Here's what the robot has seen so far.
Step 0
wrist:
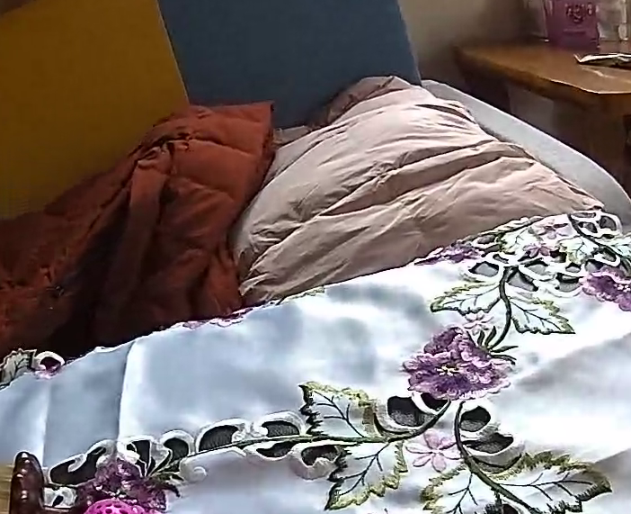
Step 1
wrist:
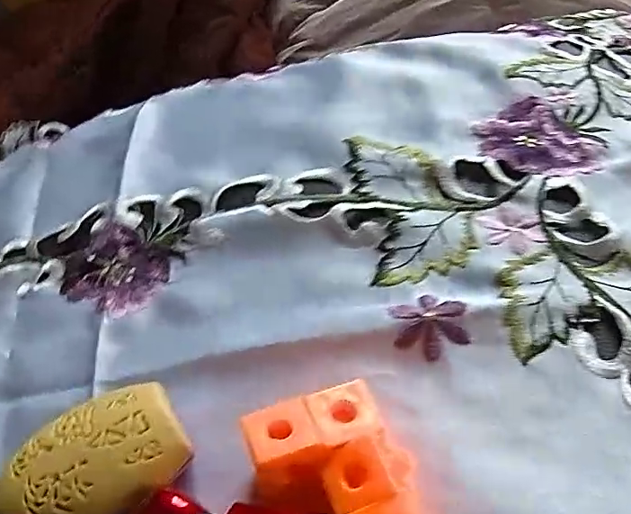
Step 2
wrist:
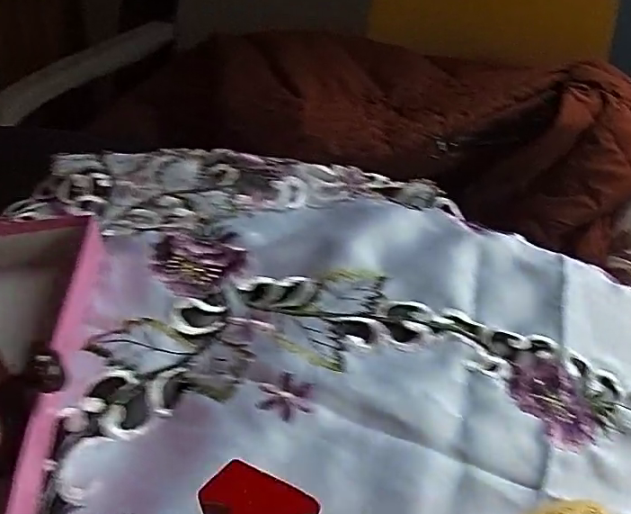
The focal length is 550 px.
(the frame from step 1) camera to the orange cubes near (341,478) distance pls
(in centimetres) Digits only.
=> 14.5
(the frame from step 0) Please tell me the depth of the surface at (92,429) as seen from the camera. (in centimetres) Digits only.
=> 32.5
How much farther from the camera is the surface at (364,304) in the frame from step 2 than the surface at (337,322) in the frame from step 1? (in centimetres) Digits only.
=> 12.4
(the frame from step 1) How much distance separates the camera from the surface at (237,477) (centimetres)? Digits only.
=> 16.8
